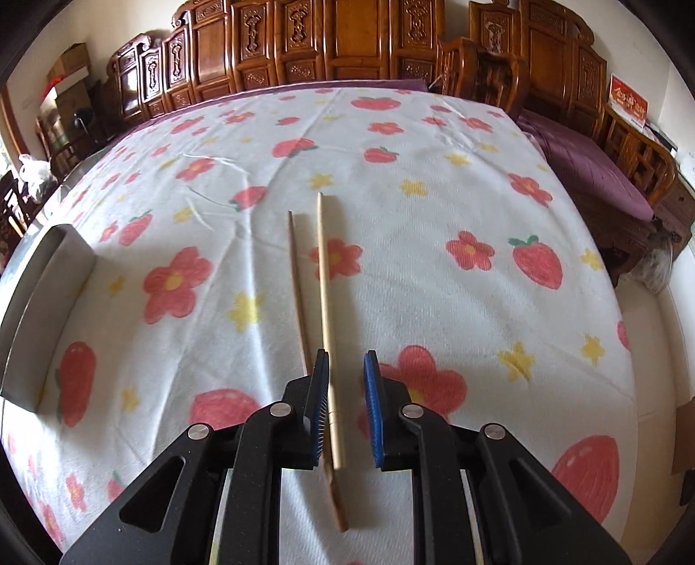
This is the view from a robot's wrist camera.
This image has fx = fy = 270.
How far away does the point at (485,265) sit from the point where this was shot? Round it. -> Roughly 16 centimeters.
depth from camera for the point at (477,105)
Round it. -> Roughly 37 centimeters from the viewpoint.
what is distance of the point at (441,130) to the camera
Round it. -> Depth: 28 centimeters.
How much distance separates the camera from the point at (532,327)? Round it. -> Roughly 14 centimeters from the viewpoint.
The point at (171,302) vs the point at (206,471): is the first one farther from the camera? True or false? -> true
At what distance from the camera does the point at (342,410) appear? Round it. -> I'd say 12 centimeters.
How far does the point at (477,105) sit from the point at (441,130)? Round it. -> Best guess: 20 centimeters.
